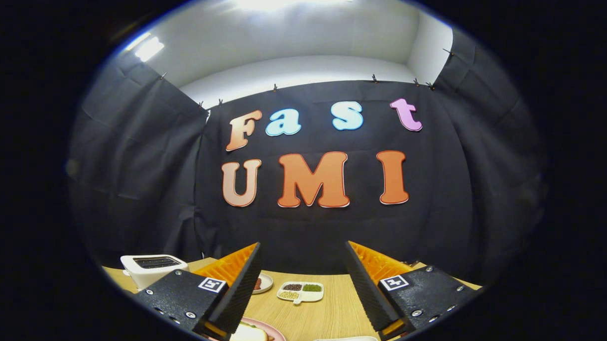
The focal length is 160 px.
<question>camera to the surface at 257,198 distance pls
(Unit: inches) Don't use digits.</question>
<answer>Thirty-five inches</answer>
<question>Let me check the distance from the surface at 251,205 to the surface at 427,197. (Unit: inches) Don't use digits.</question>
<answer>Thirty-nine inches</answer>
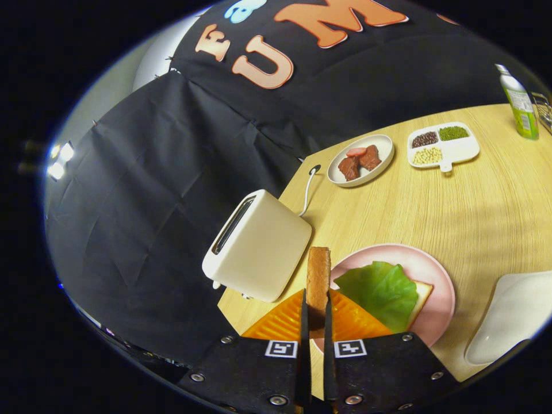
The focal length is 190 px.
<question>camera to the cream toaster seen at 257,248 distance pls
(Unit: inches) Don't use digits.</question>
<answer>Thirteen inches</answer>
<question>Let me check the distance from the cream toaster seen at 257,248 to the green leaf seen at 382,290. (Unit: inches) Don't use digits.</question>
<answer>Eight inches</answer>
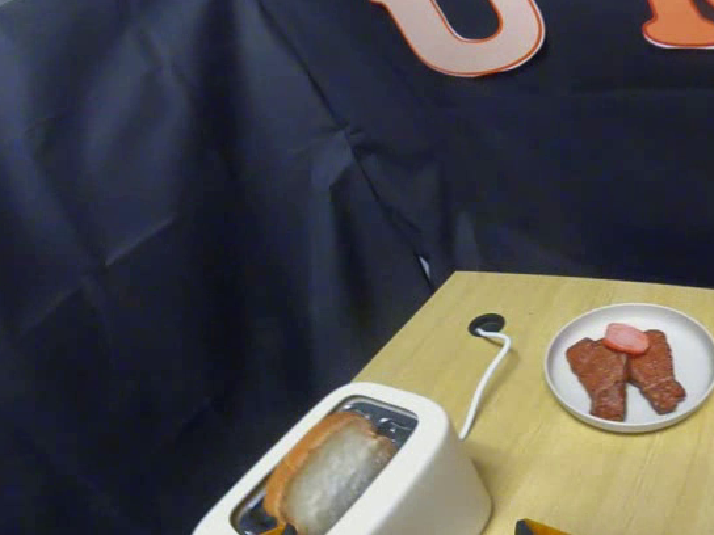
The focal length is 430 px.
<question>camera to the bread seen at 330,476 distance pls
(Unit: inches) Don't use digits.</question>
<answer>Eight inches</answer>
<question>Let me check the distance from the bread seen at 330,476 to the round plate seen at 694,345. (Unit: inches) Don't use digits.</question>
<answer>Seventeen inches</answer>
